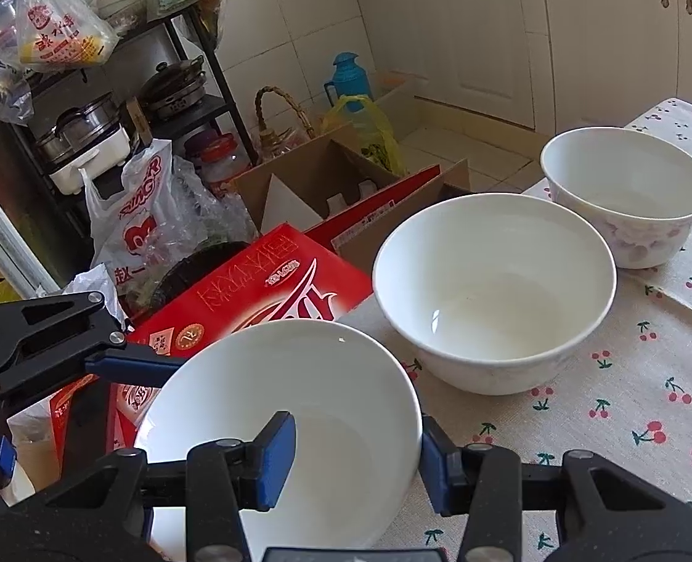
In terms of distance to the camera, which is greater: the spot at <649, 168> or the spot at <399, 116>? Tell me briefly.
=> The spot at <399, 116>.
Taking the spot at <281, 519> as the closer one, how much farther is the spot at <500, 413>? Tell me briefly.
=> by 4.9 centimetres
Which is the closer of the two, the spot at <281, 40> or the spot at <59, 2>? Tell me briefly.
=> The spot at <59, 2> is nearer the lens.
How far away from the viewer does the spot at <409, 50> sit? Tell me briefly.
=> About 153.7 centimetres.
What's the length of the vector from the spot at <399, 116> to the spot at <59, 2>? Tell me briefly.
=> Looks like 120.2 centimetres.
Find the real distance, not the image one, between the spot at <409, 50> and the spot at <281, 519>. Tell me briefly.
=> Just about 169.5 centimetres.
